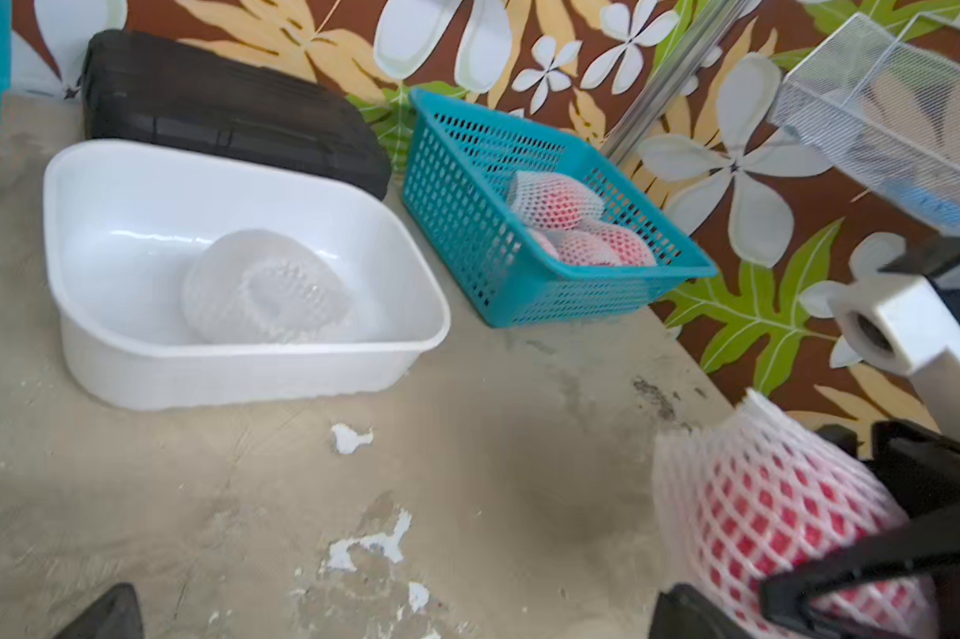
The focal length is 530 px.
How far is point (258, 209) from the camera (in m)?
0.40
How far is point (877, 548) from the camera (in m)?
0.19
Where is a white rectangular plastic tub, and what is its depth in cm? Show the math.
Pixel: (144, 204)
Endpoints: (237, 161), (256, 400)
Size in the image = sqrt((256 - 237)^2 + (400 - 161)^2) = 240 px
True size: about 16.3 cm
Depth = focal length * true size / size in the image = 530 * 16.3 / 240 = 36.0 cm
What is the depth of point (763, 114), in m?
0.70
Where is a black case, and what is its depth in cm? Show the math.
Pixel: (164, 94)
Endpoints: (82, 78), (376, 139)
Size in the image = sqrt((376 - 82)^2 + (139 - 78)^2) = 300 px
True size: about 24.0 cm
Depth = focal length * true size / size in the image = 530 * 24.0 / 300 = 42.4 cm
